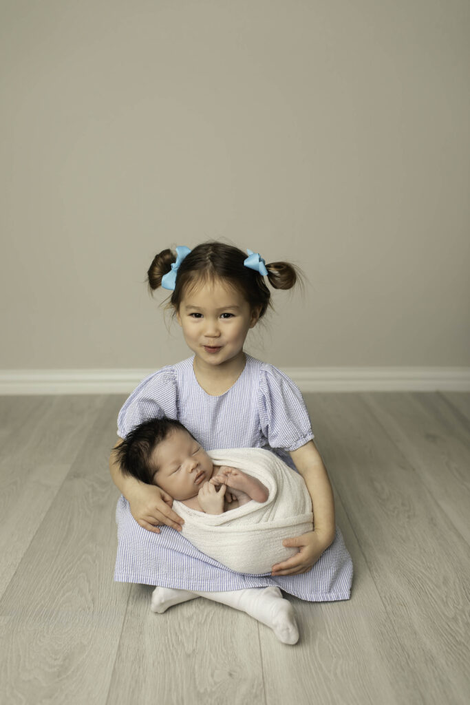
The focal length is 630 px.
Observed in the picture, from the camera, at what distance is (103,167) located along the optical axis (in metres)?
2.36

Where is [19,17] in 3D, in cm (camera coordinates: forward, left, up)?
(222, 76, 118)

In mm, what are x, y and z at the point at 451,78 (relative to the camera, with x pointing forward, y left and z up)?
(2295, -788, 997)

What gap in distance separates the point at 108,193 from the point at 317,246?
0.82 m

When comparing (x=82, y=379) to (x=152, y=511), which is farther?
(x=82, y=379)

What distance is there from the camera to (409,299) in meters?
2.51

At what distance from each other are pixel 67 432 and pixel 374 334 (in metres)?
1.26

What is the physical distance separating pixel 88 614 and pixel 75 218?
5.26 feet

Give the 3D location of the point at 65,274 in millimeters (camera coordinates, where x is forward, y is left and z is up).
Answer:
(2451, 662, 304)

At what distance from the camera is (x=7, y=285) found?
246 centimetres

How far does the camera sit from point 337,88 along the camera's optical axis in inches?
90.6

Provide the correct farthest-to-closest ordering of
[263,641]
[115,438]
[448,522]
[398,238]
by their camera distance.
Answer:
[398,238] → [115,438] → [448,522] → [263,641]

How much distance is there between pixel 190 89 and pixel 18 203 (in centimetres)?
77

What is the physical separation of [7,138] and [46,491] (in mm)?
1358

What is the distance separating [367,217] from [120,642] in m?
1.81

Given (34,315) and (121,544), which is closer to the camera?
(121,544)

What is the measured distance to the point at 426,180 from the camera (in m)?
2.39

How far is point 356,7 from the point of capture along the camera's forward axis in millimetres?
2238

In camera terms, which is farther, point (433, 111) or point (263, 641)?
point (433, 111)

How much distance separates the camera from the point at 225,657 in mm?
1081

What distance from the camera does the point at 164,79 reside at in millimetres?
2289

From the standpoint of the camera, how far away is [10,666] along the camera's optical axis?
3.46 feet

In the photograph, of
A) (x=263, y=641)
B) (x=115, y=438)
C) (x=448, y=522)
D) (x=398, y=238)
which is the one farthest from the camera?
(x=398, y=238)
